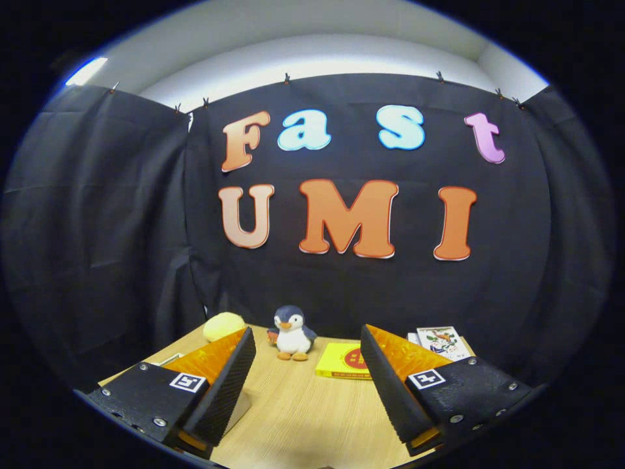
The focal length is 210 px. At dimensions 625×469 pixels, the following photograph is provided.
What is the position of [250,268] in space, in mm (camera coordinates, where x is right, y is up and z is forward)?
(-284, -180, 947)

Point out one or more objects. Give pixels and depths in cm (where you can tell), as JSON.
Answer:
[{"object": "flat yellow book", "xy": [338, 362], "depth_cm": 53.0}, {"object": "small plush penguin", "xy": [292, 333], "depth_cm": 61.8}, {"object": "wooden table", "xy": [302, 417]}]

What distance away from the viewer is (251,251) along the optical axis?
0.933 m

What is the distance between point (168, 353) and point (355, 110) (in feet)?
4.371

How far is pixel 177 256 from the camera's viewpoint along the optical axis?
99.3 centimetres

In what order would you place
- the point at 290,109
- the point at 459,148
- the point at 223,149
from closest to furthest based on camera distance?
1. the point at 459,148
2. the point at 290,109
3. the point at 223,149

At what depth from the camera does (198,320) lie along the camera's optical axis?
3.317 ft

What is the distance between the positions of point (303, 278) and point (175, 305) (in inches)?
29.83

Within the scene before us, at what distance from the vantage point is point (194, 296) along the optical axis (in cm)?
101.9

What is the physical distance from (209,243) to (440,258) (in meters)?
1.064

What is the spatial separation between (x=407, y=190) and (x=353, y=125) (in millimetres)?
361

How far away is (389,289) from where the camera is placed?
0.728m

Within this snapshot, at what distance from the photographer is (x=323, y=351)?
644mm

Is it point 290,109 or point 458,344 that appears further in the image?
point 290,109

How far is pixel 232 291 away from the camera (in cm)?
103.1

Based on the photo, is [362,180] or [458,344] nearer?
[458,344]

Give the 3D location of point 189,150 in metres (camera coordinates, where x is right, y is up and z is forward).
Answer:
(-0.706, 0.572, 1.004)

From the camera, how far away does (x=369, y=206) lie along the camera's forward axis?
0.739 metres
